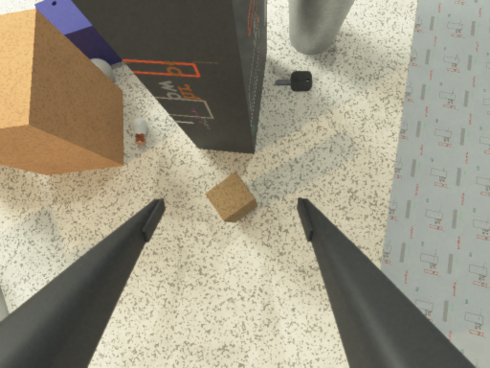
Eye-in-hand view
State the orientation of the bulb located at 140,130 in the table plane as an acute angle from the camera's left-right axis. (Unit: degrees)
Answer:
85°
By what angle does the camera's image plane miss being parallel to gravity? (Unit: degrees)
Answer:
79°
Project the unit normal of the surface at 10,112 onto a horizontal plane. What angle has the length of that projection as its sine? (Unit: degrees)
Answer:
0°
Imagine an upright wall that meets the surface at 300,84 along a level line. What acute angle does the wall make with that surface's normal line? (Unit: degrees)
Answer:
2°
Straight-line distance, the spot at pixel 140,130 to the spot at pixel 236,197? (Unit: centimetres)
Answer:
18 cm
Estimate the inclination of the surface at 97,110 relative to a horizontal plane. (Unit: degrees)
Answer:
90°
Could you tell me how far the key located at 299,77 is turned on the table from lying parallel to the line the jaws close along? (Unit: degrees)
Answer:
1°
